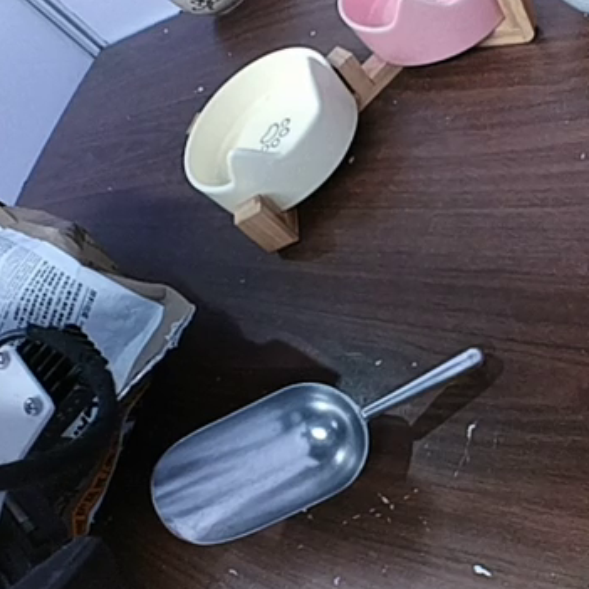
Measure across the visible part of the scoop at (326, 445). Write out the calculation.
Real span ≈ 5.6 cm
Edges: (296, 385), (347, 487)
Apparent span = √((347 − 296)² + (487 − 385)²) = 114 px
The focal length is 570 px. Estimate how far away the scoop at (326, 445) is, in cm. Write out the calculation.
Depth = focal length × real span ÷ apparent span = 570 × 5.6 ÷ 114 = 28.0 cm
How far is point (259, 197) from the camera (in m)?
0.354
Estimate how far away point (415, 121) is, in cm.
37.5
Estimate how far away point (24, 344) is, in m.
0.212
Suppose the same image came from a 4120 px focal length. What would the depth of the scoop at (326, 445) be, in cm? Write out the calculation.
Depth = focal length × real span ÷ apparent span = 4120 × 5.6 ÷ 114 = 202.4 cm
